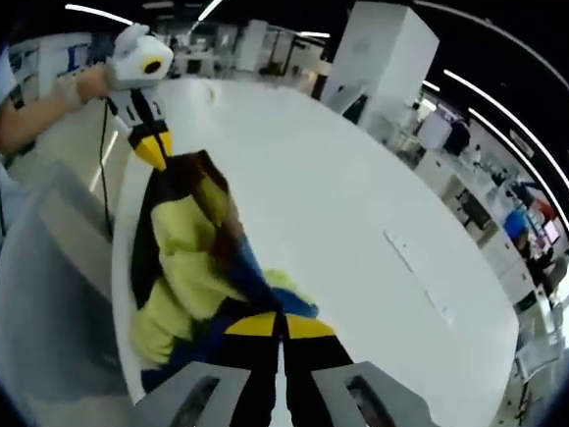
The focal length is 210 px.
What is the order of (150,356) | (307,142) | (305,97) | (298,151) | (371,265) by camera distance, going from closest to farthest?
(150,356) → (371,265) → (298,151) → (307,142) → (305,97)

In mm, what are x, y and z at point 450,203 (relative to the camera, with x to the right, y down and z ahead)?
(2492, -181, 2396)

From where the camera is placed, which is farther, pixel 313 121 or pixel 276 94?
pixel 276 94

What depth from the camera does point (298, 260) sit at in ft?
1.166

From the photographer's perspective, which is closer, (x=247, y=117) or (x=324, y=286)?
(x=324, y=286)

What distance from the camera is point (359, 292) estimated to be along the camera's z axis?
13.33 inches

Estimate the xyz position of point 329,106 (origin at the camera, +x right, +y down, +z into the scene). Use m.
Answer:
(0.372, -0.893, 1.550)

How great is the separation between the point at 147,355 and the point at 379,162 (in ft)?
3.201

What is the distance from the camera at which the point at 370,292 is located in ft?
1.125

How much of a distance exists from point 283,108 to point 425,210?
86.5 cm

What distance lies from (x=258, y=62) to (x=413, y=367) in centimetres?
800.6

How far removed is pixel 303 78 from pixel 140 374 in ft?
27.673

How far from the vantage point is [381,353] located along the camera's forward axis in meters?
0.256

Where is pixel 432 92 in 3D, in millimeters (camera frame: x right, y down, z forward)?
(5111, -4256, 4959)

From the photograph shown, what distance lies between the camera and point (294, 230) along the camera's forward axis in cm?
40.6

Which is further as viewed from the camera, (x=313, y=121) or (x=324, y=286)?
(x=313, y=121)

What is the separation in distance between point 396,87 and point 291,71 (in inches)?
220.15

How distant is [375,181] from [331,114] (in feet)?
2.565

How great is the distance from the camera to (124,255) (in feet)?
0.853

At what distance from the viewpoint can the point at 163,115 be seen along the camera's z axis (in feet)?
0.735

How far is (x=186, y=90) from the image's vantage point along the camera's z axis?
0.991 meters

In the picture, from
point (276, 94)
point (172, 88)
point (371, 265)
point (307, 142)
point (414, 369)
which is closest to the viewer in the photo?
point (414, 369)

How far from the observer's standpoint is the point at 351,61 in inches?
93.18
